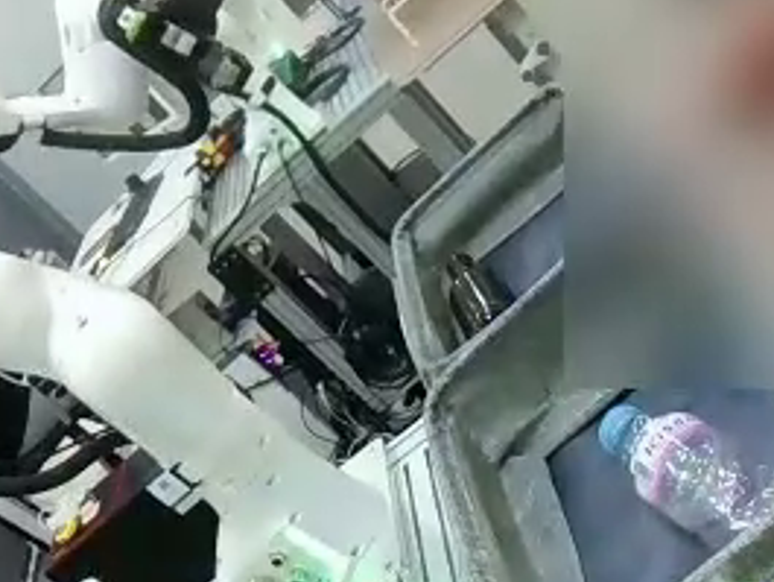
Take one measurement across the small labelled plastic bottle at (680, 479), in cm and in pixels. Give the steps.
Real span ≈ 5.8 cm
Endpoints: (660, 510), (713, 429)
Span in pixels = √((713 − 660)² + (510 − 429)²) = 97 px
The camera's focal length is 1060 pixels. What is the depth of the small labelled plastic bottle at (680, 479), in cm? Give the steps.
Depth = focal length × real span / span in pixels = 1060 × 5.8 / 97 = 63.4 cm
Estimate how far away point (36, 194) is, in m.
5.402
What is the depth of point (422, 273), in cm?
96.6
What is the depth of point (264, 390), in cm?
257.4
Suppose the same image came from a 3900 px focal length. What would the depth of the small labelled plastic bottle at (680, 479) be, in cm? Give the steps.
Depth = focal length × real span / span in pixels = 3900 × 5.8 / 97 = 233.2 cm
